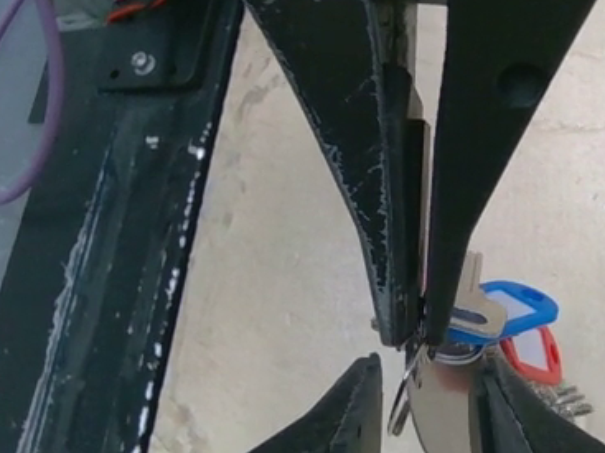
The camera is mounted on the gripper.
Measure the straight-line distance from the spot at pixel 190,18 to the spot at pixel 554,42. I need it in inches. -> ~14.9 inches
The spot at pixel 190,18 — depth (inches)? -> ~17.6 inches
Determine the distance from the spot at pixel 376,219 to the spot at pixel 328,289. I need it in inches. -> ~8.8 inches
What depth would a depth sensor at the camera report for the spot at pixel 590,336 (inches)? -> ~11.4 inches
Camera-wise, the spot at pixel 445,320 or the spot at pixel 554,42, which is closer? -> the spot at pixel 554,42
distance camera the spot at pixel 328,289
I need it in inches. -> ~14.0 inches
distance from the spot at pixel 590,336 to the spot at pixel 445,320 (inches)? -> ~6.6 inches
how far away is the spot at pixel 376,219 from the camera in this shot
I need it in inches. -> ~5.3 inches
